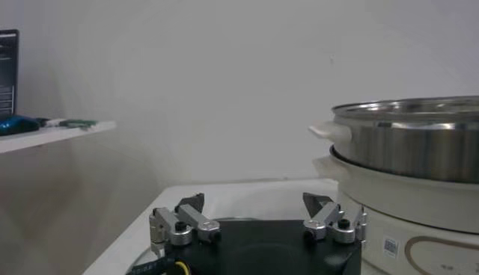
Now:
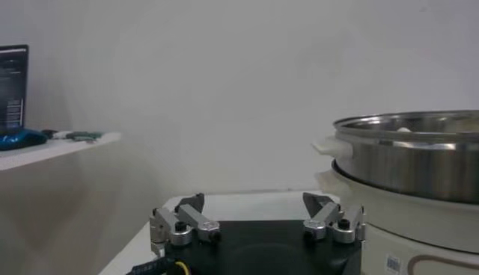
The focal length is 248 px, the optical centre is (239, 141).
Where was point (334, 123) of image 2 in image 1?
[333, 109]
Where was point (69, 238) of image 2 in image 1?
[65, 229]
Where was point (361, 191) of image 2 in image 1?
[359, 175]
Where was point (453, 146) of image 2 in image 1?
[452, 126]
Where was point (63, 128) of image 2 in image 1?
[57, 116]
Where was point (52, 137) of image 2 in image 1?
[44, 125]
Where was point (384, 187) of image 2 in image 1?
[382, 169]
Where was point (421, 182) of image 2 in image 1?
[420, 163]
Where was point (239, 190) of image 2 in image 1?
[236, 179]
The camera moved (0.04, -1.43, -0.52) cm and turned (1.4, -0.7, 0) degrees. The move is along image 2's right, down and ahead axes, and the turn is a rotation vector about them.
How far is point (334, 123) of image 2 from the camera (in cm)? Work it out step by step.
In image 1: (333, 109)
Lens distortion: small
Without the rotation = (333, 109) rotated by (-1.4, 0.7, 0) degrees = (336, 115)
Parallax in y = 115 - 123 = -8 px, too small to triangulate
Depth by eye ≈ 40.7 cm
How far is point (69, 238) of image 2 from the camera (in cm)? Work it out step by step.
In image 1: (65, 229)
Lens distortion: small
Without the rotation = (65, 229) rotated by (-1.4, 0.7, 0) degrees = (68, 235)
Parallax in y = 235 - 238 = -3 px, too small to triangulate
Depth by eye ≈ 82.2 cm
